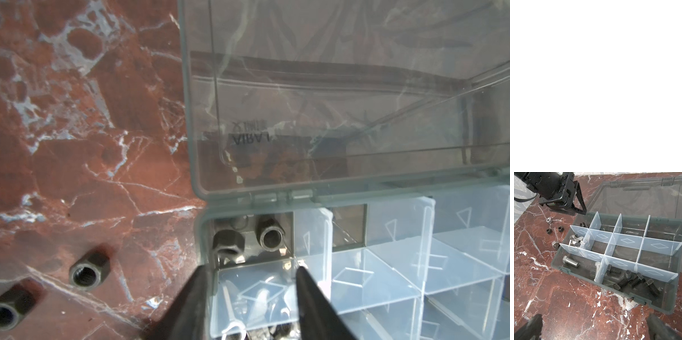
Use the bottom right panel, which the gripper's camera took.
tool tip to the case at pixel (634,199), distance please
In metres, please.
I'd put it at 0.399 metres.

